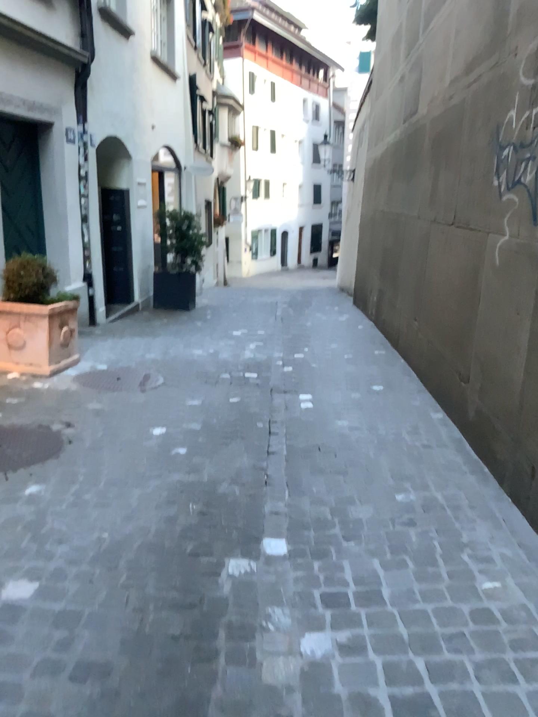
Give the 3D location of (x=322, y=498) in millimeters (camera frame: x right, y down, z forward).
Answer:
(256, 696, 2828)

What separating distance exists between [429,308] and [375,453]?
178 centimetres

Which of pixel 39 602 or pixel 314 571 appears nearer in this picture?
pixel 39 602

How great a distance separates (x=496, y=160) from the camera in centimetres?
316

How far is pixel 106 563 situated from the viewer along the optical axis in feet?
7.32

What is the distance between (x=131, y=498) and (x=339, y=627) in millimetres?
1228

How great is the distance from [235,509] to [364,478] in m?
0.73

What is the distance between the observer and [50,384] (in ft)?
15.5

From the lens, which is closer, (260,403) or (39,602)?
(39,602)

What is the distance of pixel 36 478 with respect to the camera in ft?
9.68

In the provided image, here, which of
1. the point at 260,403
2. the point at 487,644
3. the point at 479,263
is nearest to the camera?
the point at 487,644

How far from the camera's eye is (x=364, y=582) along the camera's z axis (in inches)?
84.4

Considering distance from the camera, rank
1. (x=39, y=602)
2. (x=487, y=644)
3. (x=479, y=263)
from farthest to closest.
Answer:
(x=479, y=263)
(x=39, y=602)
(x=487, y=644)

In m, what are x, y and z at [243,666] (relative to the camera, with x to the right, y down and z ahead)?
(-0.07, 0.91, 1.73)

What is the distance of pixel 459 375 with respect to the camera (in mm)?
3670

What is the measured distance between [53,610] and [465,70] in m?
3.86

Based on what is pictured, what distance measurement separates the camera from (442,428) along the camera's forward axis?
3.78m

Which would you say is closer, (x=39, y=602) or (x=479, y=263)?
(x=39, y=602)

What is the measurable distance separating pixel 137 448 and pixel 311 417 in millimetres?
1235

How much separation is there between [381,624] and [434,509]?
2.87 ft

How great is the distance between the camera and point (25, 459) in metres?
3.18

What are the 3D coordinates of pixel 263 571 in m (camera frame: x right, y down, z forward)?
(-0.02, 0.81, 2.21)

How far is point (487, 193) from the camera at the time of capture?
3289 mm
